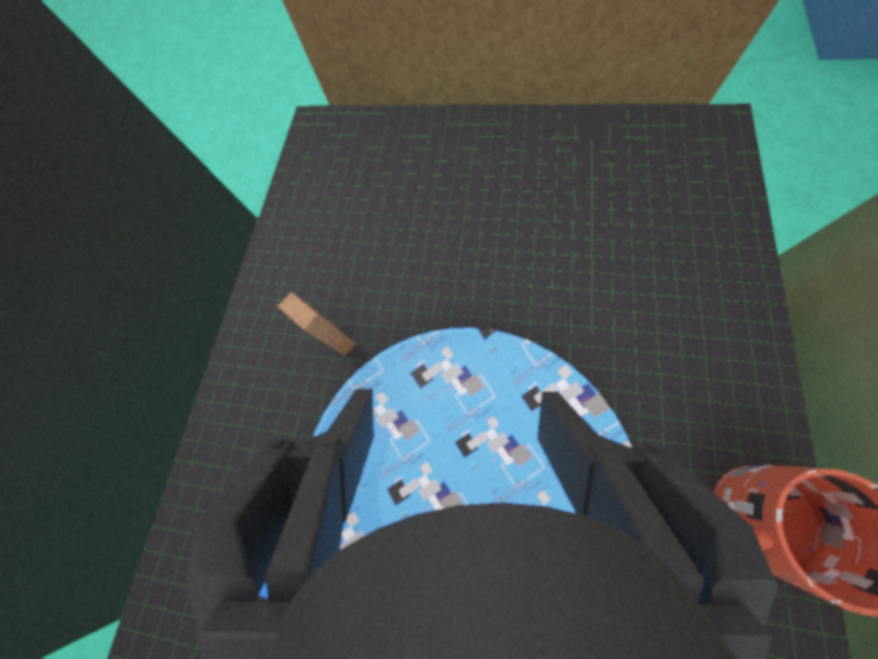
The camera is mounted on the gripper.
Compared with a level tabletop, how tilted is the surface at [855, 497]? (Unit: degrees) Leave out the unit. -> 89
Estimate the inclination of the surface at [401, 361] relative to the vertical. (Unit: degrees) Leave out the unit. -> 56
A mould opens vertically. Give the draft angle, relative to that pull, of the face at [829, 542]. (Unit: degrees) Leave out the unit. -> 4
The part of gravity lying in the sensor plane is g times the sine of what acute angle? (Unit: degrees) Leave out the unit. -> 19
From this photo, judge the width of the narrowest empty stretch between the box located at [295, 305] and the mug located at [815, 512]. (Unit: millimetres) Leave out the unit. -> 294
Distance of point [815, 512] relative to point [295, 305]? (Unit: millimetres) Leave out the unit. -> 407
